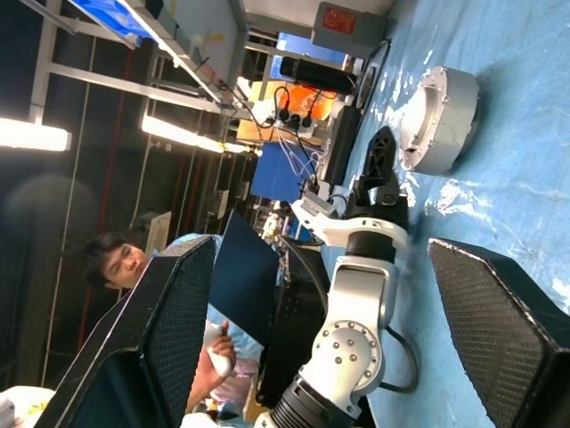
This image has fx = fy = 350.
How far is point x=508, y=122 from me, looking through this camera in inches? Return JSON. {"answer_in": 9.1}
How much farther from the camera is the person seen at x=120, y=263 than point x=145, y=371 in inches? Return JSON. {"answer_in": 42.3}
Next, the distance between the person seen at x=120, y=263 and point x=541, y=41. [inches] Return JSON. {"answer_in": 46.4}
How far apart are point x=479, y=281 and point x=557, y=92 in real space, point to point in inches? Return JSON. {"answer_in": 7.1}
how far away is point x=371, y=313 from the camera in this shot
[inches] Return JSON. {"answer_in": 10.4}
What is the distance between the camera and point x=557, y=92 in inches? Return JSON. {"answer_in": 7.6}
